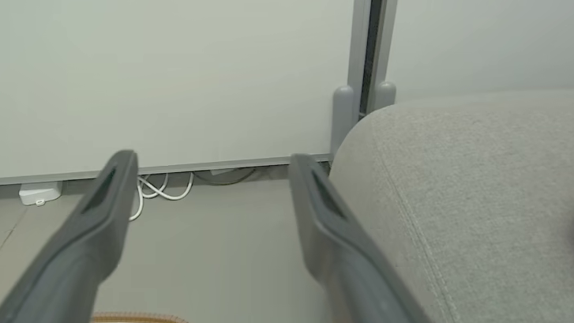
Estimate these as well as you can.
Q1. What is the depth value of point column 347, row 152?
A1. Roughly 50.9 cm from the viewpoint.

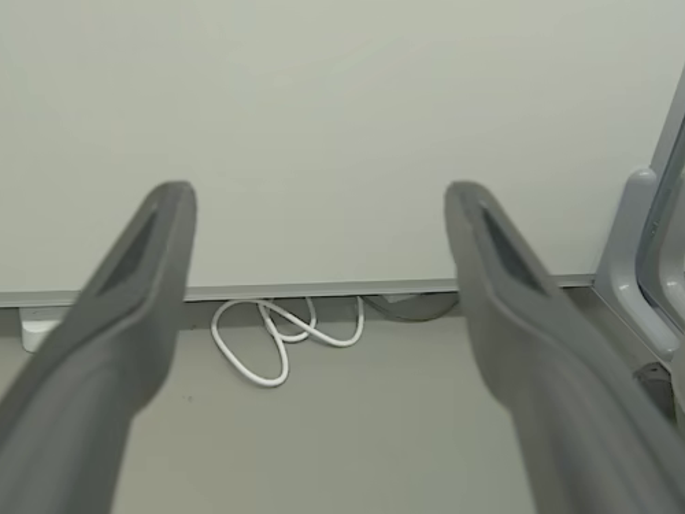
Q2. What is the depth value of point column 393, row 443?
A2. Roughly 77.0 cm from the viewpoint.

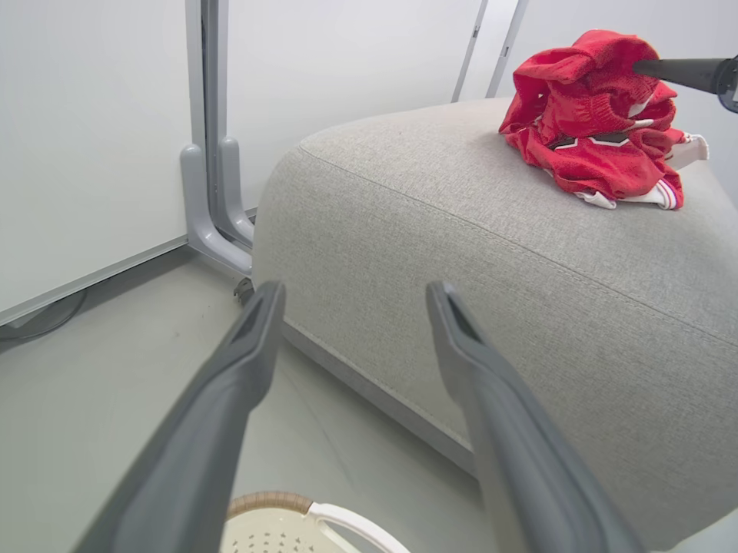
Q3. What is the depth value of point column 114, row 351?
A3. Roughly 55.5 cm from the viewpoint.

